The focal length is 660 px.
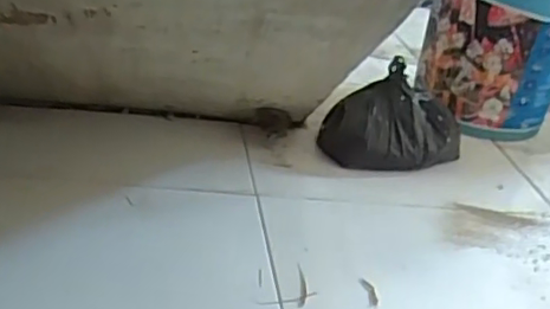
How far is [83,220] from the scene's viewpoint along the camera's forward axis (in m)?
0.92

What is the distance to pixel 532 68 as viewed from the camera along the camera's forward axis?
1.37 meters

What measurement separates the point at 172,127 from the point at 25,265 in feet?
1.69

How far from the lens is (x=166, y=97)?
3.907 ft

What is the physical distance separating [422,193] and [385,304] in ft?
1.06

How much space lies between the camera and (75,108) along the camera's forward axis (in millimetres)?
1235

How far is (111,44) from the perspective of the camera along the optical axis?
934mm

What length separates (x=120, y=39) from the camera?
3.012 ft

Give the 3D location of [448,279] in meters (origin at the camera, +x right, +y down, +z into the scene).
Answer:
(0.234, 0.173, 0.954)

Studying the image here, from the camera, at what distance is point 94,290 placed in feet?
2.59

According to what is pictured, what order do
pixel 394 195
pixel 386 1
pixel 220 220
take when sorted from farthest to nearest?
pixel 394 195 → pixel 220 220 → pixel 386 1

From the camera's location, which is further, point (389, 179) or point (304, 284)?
point (389, 179)

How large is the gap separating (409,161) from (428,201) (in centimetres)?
9.7

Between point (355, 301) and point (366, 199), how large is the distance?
0.852 feet

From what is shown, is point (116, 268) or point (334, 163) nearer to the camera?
point (116, 268)

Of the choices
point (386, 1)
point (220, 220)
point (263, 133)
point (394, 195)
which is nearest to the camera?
point (386, 1)

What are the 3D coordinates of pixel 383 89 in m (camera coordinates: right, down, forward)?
(0.196, -0.120, 1.274)

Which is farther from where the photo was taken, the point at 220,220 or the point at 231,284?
the point at 220,220

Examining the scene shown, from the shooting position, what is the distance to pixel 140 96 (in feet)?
3.88

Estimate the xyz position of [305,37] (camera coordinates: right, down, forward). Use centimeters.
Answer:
(3.8, -15.4, 89.5)

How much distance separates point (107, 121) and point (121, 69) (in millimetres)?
221

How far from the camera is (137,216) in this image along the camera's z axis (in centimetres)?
95.5

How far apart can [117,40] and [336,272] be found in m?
0.44
